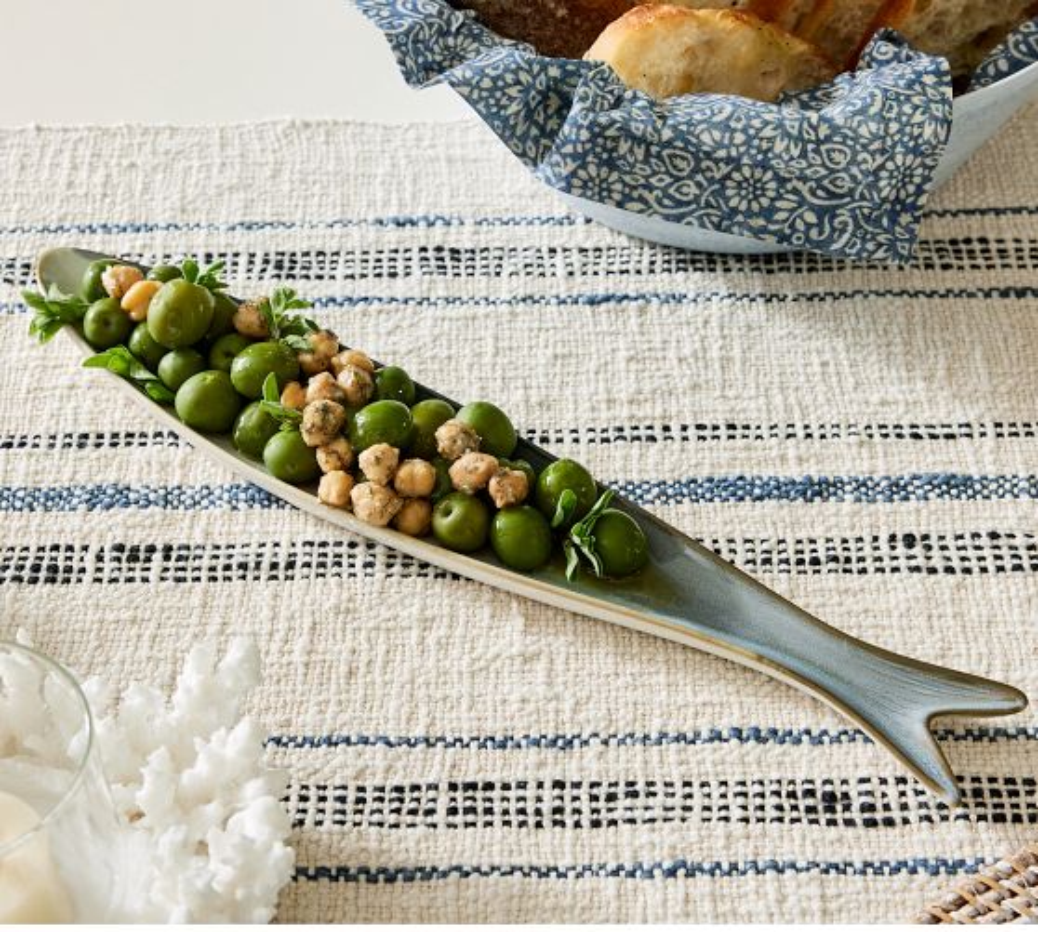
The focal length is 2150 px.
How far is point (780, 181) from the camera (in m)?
0.78
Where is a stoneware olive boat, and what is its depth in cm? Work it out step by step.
Location: (663, 599)
Edges: (38, 272), (1012, 711)
Size in the image = sqrt((1012 - 38)^2 + (711 - 272)^2) = 1068 px
Physical size: about 35.0 cm
Distance = focal length * physical size / size in the image = 2150 * 35.0 / 1068 = 70.5 cm
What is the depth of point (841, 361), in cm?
80.7
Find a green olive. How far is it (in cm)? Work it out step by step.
Location: (179, 313)
Edges: (159, 341), (199, 285)
Size in the image = sqrt((199 - 159)^2 + (341 - 285)^2) = 69 px
Physical size: about 2.5 cm
Distance = focal length * physical size / size in the image = 2150 * 2.5 / 69 = 77.9 cm
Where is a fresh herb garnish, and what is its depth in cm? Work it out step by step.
Location: (131, 372)
Edges: (97, 354), (173, 397)
Size in the image = sqrt((173 - 97)^2 + (397 - 354)^2) = 87 px
Physical size: about 3.1 cm
Distance = focal length * physical size / size in the image = 2150 * 3.1 / 87 = 76.6 cm
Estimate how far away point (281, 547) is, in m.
0.75
